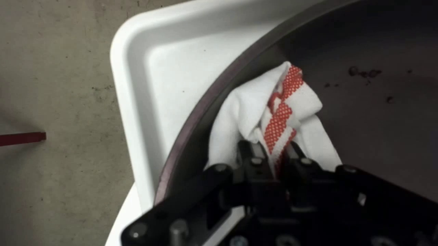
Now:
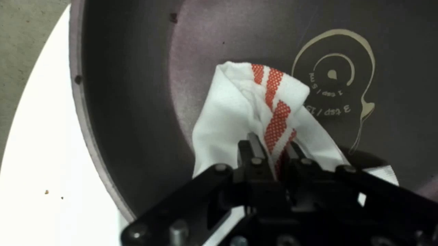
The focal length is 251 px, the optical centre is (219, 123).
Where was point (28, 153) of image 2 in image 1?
out of view
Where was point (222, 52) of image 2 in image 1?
hidden
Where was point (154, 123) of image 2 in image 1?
out of view
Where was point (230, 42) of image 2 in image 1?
hidden
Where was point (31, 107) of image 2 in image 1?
out of view
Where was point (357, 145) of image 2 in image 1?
out of view
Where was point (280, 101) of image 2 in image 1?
moved
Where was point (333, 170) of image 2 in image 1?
on the gripper
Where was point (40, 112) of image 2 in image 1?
out of view
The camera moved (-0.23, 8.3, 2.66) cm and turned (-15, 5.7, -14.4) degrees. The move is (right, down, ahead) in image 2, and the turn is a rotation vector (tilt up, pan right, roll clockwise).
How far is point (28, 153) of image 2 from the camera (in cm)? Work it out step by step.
In image 1: out of view, so can't triangulate
Depth by eye ~ 21.2 cm
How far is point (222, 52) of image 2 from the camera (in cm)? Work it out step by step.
In image 1: hidden, so can't triangulate
Depth by eye ~ 17.9 cm
